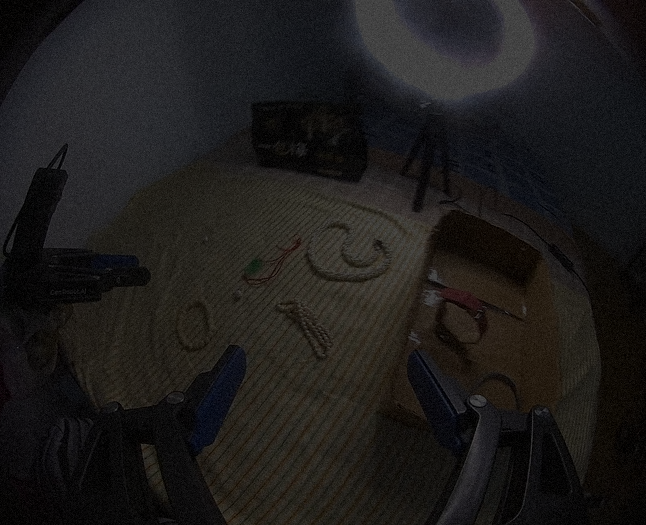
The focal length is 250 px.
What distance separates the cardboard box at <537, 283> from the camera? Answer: 24.6 cm
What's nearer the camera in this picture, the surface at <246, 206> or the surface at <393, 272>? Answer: The surface at <393, 272>
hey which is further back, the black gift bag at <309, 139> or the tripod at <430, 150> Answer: The black gift bag
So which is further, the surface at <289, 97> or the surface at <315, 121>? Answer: The surface at <289, 97>
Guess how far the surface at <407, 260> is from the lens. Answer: 31.8 cm
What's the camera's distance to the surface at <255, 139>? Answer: 44.9 cm
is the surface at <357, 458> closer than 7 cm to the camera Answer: Nope
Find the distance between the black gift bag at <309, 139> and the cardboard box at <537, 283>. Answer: 45.2 cm
